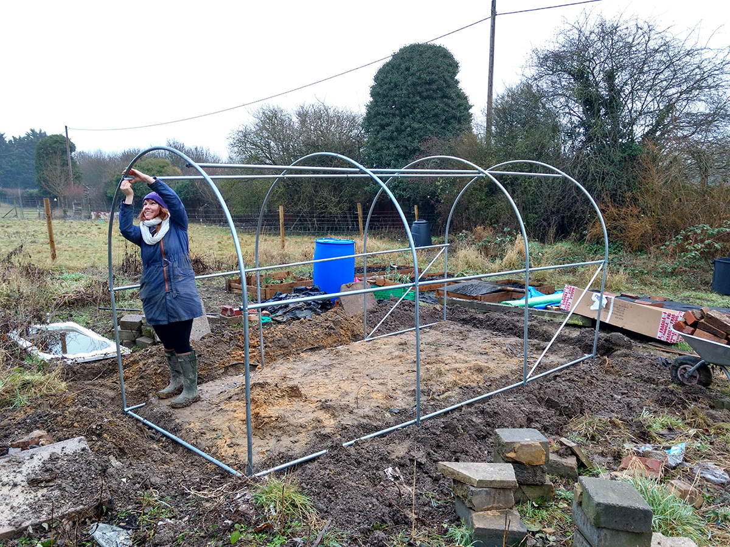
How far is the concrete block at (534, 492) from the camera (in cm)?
291.6
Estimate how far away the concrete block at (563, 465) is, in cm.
319.7
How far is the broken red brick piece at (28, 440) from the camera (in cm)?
339.6
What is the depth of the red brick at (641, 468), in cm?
321.5
